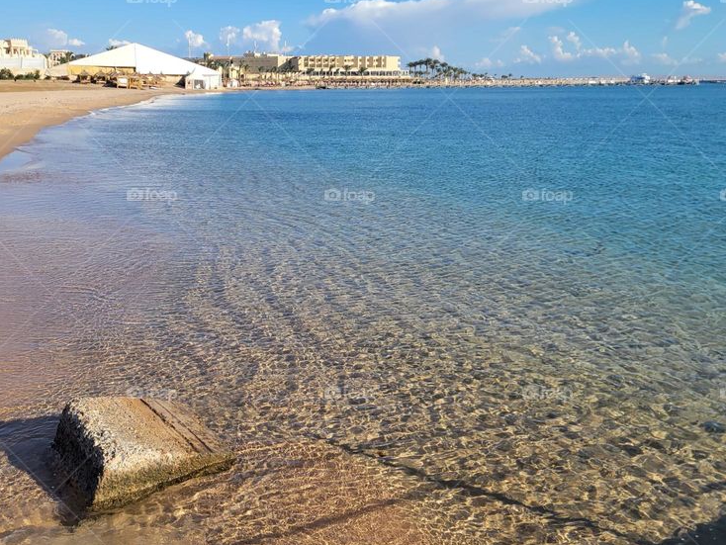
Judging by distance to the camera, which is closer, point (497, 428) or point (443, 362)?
point (497, 428)

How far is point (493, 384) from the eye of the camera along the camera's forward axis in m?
7.85

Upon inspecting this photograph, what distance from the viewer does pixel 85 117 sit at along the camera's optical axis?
2063 inches

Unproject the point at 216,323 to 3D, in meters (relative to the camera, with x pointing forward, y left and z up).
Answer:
(9.38, 2.12, -0.74)

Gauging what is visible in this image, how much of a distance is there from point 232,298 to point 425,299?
3.13m

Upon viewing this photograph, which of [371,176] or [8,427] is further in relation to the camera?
[371,176]

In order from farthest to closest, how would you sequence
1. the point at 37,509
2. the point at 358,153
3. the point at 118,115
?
the point at 118,115 → the point at 358,153 → the point at 37,509

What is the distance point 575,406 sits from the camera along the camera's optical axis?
737 centimetres

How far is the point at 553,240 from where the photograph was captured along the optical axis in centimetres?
1527

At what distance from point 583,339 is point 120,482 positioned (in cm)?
648

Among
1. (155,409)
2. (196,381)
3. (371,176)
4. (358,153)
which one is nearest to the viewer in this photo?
(155,409)

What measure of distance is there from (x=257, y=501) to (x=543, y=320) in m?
5.89

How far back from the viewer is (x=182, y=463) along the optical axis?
18.1 feet

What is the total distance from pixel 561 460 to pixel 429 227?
1046 cm

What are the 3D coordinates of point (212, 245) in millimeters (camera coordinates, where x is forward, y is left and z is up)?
(13908, 3231, 573)

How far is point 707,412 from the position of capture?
23.8 feet

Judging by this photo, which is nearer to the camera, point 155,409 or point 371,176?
point 155,409

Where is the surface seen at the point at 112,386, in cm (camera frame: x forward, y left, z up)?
(735, 284, -129)

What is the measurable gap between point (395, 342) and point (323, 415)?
7.57 feet

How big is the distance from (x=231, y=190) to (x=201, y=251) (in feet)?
28.2

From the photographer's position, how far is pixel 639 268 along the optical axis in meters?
13.0

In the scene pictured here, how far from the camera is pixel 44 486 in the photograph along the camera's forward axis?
5.39 m

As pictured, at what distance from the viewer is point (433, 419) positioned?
695cm
